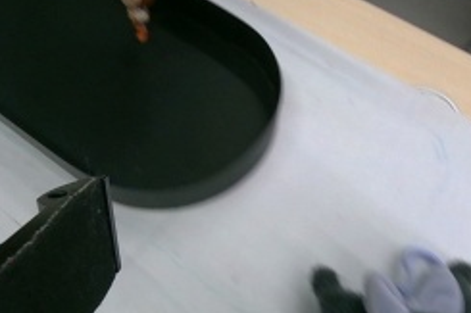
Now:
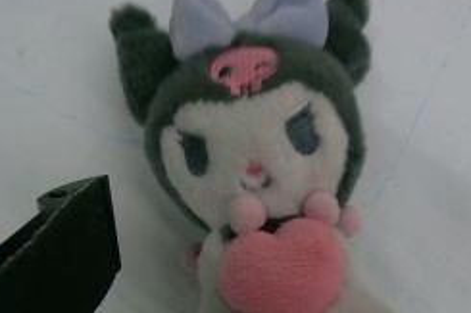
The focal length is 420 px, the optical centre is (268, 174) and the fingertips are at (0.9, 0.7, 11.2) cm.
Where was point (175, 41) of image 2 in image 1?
out of view
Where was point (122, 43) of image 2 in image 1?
[323, 297]
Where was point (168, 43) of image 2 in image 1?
[361, 308]
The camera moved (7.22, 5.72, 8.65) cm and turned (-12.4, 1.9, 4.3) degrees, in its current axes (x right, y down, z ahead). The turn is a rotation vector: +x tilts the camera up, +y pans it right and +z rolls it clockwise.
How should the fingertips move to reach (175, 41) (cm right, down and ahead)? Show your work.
Match in image 1: out of view, so can't triangulate
Depth by eye ≈ 12.0 cm
Right of the camera = (x − centre x) × depth / focal length = (175 − 268) × 12.0 / 420 = -2.7 cm
Down from the camera = (y − centre y) × depth / focal length = (41 − 174) × 12.0 / 420 = -3.8 cm
Offset = (right, down, depth) − fingertips = (-2.7, -3.8, 12.0) − (0.9, 0.7, 11.2) = (-3.6, -4.5, 0.8) cm
Would closing now pinch that exact spot? no
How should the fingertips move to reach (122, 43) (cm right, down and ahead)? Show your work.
Match in image 1: (323, 297)
Lens distortion: small
With the camera's turn undone = (323, 297) rotated by (12.4, -1.9, -4.3) degrees = (312, 199)
Parallax in x = 312 − 122 = 190 px
Pixels from centre = 312 − 268 = 44 px
Depth = (focal length × move right − pixels from centre × move ahead) / parallax = (420 × 7.22 − 44 × 8.65) / 190 = (3032.4 − 380.6) / 190 = 2651.8 / 190 = 14.0 cm
Right of the camera = (x − centre x) × depth / focal length = (122 − 268) × 14.0 / 420 = -4.9 cm
Down from the camera = (y − centre y) × depth / focal length = (43 − 174) × 14.0 / 420 = -4.4 cm
Offset = (right, down, depth) − fingertips = (-4.9, -4.4, 14.0) − (0.9, 0.7, 11.2) = (-5.8, -5.1, 2.8) cm
Would closing now pinch that exact spot? no
